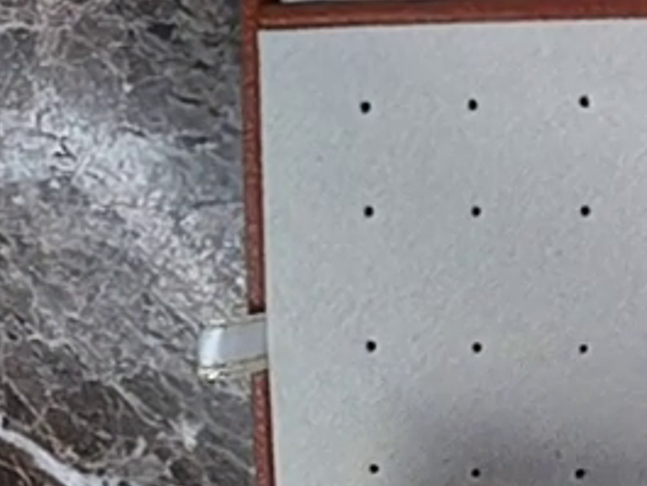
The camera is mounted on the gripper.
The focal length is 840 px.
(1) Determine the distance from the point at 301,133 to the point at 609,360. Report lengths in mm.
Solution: 52 mm
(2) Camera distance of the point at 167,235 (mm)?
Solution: 147 mm
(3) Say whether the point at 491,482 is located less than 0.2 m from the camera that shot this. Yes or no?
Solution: Yes
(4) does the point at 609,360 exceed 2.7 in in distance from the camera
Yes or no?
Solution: Yes
